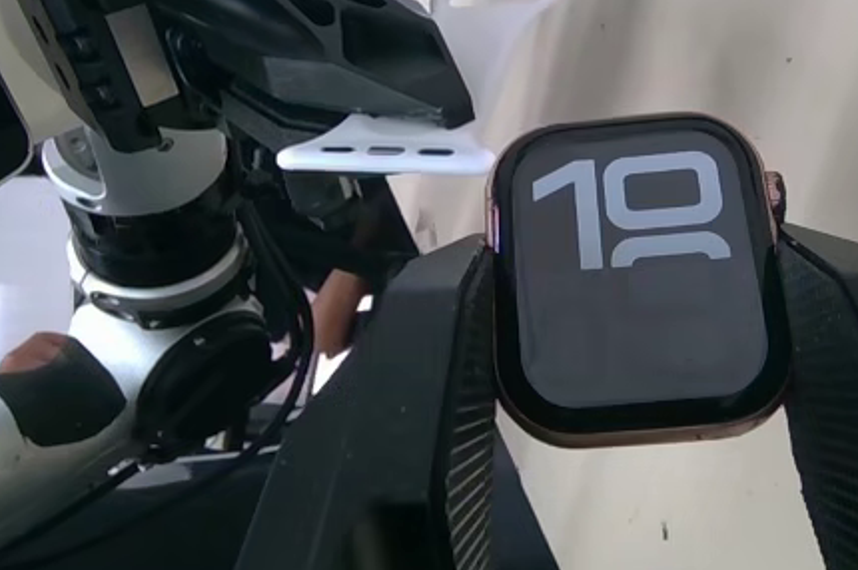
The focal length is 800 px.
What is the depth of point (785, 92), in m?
0.18
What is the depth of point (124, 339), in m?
0.33
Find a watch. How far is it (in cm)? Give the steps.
Location: (637, 276)
Edge pixels: (625, 117), (649, 443)
Apparent span = sqrt((649 - 625)**2 + (443 - 117)**2) = 327 px
Actual span ~ 4.0 cm
Depth = focal length * actual span / apparent span = 800 * 4.0 / 327 = 9.8 cm
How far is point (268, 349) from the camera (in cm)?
36.9
